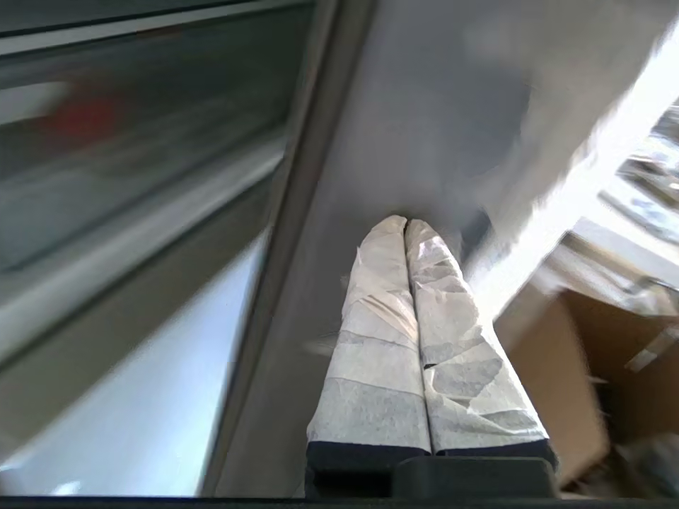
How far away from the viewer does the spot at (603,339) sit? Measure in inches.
roughly 40.5 in
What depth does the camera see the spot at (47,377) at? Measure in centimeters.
roughly 41.7 cm
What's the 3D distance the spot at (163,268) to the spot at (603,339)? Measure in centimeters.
roughly 93.9 cm
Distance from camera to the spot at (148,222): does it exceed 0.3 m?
yep
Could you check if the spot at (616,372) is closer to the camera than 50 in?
yep
